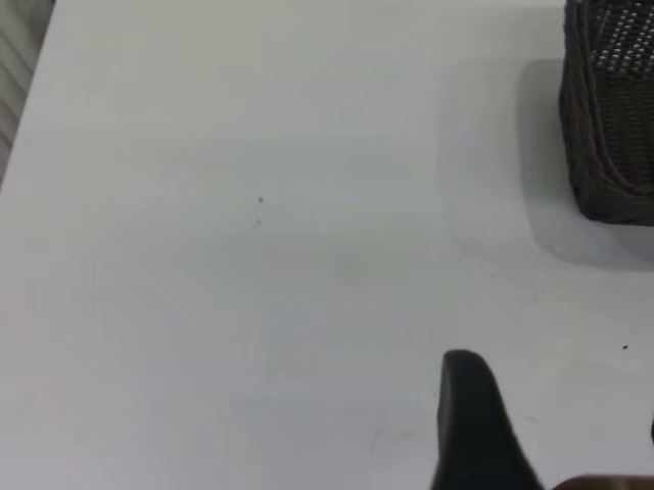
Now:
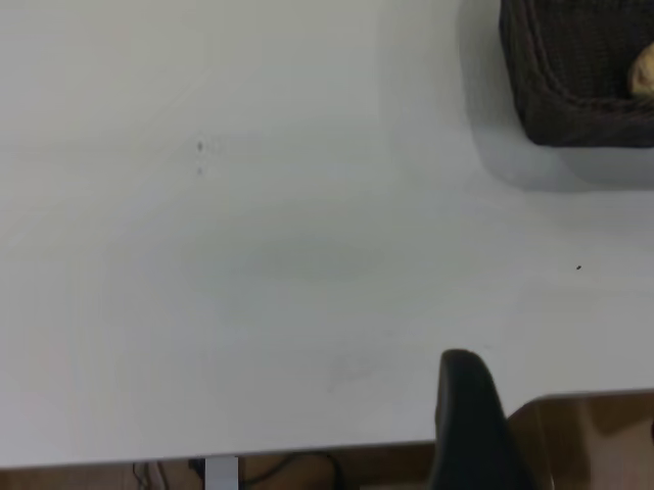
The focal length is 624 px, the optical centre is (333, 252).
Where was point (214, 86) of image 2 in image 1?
[278, 141]
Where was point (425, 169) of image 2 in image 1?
[476, 236]
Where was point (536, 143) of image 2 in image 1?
[589, 218]
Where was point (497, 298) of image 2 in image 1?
[540, 372]
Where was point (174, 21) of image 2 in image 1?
[245, 77]
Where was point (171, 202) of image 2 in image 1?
[229, 251]
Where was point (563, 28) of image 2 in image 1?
[623, 105]
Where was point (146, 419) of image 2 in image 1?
[191, 461]
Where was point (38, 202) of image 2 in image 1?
[107, 242]
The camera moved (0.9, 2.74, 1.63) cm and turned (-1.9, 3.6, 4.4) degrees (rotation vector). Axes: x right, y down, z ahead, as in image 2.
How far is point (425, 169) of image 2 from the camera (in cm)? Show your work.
Same point in image 1: (476, 236)
Lens distortion: small
Corrected for the turn = (476, 236) rotated by (1.9, -3.6, -4.4) degrees = (433, 206)
Disparity in y = 206 − 169 = 37 px
Pixels from centre = 206 − 252 = -46 px
Depth = (focal length × move down − pixels from centre × move ahead) ÷ disparity = (624 × 2.74 − (-46) × 1.63) ÷ 37 = (1709.76 − (-74.98)) ÷ 37 = 1784.74 ÷ 37 = 48.2 cm
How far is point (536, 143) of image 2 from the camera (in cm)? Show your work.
Same point in image 1: (589, 218)
Lens distortion: small
Corrected for the turn = (589, 218) rotated by (1.9, -3.6, -4.4) degrees = (541, 181)
Disparity in y = 181 − 143 = 38 px
Pixels from centre = 181 − 252 = -71 px
Depth = (focal length × move down − pixels from centre × move ahead) ÷ disparity = (624 × 2.74 − (-71) × 1.63) ÷ 38 = (1709.76 − (-115.73)) ÷ 38 = 1825.49 ÷ 38 = 48.0 cm
